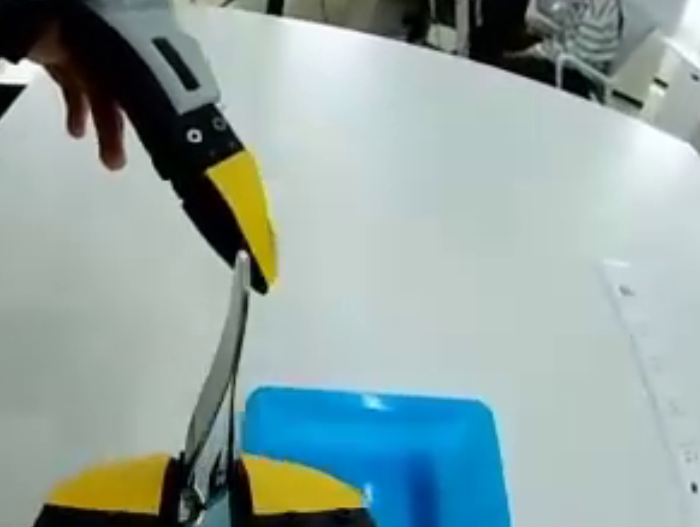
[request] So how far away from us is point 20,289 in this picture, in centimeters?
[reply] around 25.9 cm
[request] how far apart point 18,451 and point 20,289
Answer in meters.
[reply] around 0.108 m
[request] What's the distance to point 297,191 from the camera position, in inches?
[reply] around 15.9 in
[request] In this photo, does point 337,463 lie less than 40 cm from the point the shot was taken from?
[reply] yes
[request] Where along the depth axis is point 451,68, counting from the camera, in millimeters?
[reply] around 724 mm
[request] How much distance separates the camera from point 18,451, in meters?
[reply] around 0.197 m
